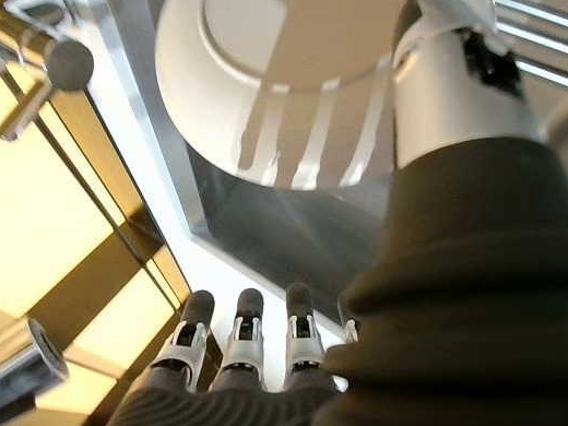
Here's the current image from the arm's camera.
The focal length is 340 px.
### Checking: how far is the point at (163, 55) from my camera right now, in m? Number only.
0.201

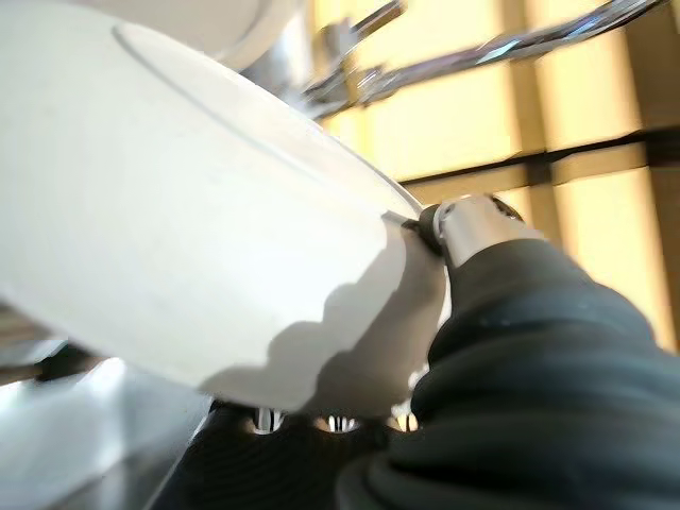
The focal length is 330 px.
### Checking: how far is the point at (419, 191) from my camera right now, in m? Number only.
0.433

